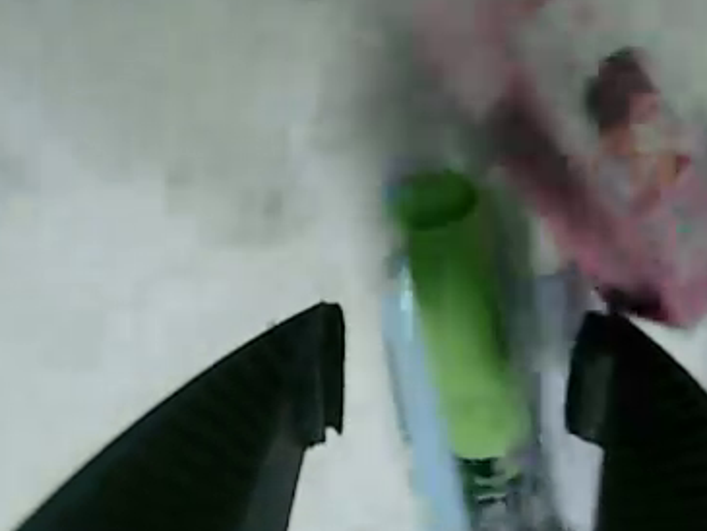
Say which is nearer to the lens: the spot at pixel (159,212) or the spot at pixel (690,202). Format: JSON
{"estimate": "spot at pixel (690,202)"}

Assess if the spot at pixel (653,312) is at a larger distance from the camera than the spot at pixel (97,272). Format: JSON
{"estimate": false}

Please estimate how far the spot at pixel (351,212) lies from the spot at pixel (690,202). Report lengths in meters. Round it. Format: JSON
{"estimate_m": 0.05}

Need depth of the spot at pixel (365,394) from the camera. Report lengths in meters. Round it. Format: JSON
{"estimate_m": 0.15}

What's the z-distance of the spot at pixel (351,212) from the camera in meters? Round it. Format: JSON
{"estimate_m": 0.13}

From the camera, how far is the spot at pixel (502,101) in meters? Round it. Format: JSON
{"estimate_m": 0.12}

